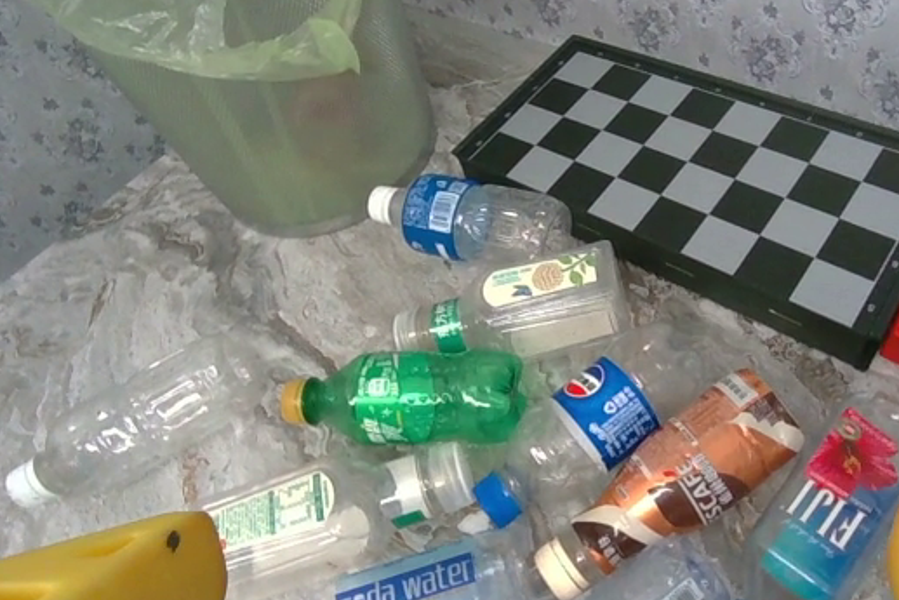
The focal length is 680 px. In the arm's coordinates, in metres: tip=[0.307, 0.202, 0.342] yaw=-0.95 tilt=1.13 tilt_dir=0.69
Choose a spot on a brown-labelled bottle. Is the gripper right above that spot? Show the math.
Brown-labelled bottle: pixel (685, 482)
Where the gripper would land: below the picture
Gap right in the picture ≈ 0.034 m
Gap up in the picture ≈ 0.116 m
Picture right, in the arm's axes = (cos(yaw), sin(yaw)) = (cos(-0.95), sin(-0.95)) = (0.582, -0.813)
Picture up, in the arm's axes = (-sin(yaw), cos(yaw)) = (0.813, 0.582)
Move = gap right × picture right + gap up × picture up = 0.034 × (0.582, -0.813) + 0.116 × (0.813, 0.582) = (0.114, 0.040) m
Goal = tip + move = (0.307, 0.202) + (0.114, 0.040) = (0.421, 0.242) m
Length of the move = √(0.114² + 0.040²) = 0.121 m
Lined up (within 0.02 m)? 0.121 ≥ 0.02, so no
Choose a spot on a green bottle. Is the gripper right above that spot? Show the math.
Green bottle: pixel (416, 395)
Where the gripper would land: below the picture
Gap right in the picture ≈ -0.122 m
Gap up in the picture ≈ 0.182 m
Picture right, in the arm's axes = (cos(yaw), sin(yaw)) = (cos(-0.95), sin(-0.95)) = (0.582, -0.813)
Picture up, in the arm's axes = (-sin(yaw), cos(yaw)) = (0.813, 0.582)
Move = gap right × picture right + gap up × picture up = -0.122 × (0.582, -0.813) + 0.182 × (0.813, 0.582) = (0.077, 0.205) m
Goal = tip + move = (0.307, 0.202) + (0.077, 0.205) = (0.384, 0.407) m
Length of the move = √(0.077² + 0.205²) = 0.219 m
Lined up (within 0.02 m)? 0.219 ≥ 0.02, so no
